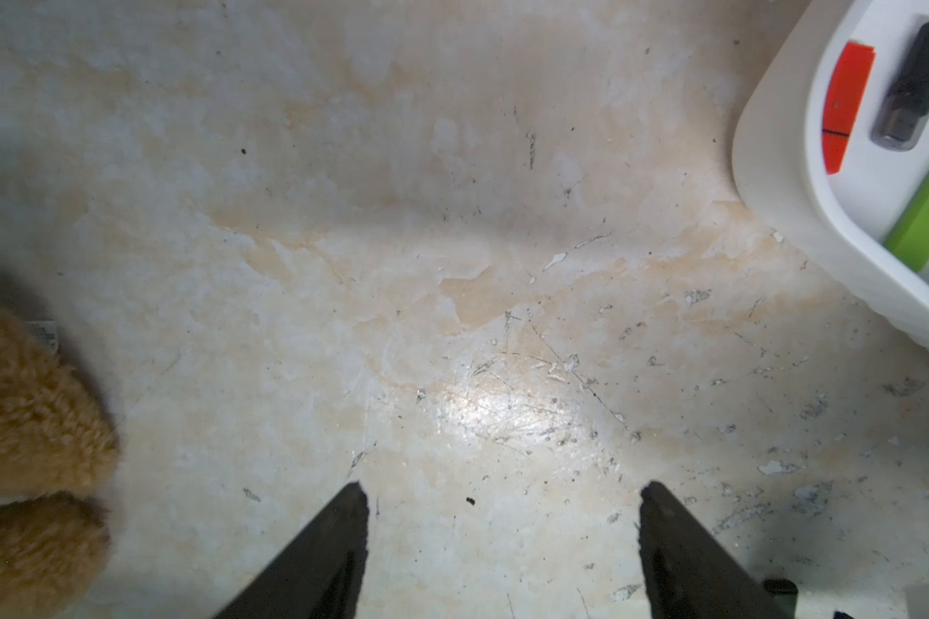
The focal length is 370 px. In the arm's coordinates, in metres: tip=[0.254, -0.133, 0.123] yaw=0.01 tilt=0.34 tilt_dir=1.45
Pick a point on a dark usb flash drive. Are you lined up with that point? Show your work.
Dark usb flash drive: pixel (921, 79)
Spot straight below the gripper: (509, 358)
Error right in the picture ≈ 0.201 m
Error up in the picture ≈ 0.132 m
Picture right, in the arm's axes = (cos(yaw), sin(yaw)) = (cos(0.01), sin(0.01)) = (1.000, 0.010)
Picture up, in the arm's axes = (-sin(yaw), cos(yaw)) = (-0.010, 1.000)
Move = error right × picture right + error up × picture up = 0.201 × (1.000, 0.010) + 0.132 × (-0.010, 1.000) = (0.200, 0.134) m
New position = tip + move = (0.254, -0.133) + (0.200, 0.134) = (0.454, 0.001) m
Length of the move = √(0.200² + 0.134²) = 0.241 m
Lined up (within 0.02 m)? 0.241 ≥ 0.02, so no
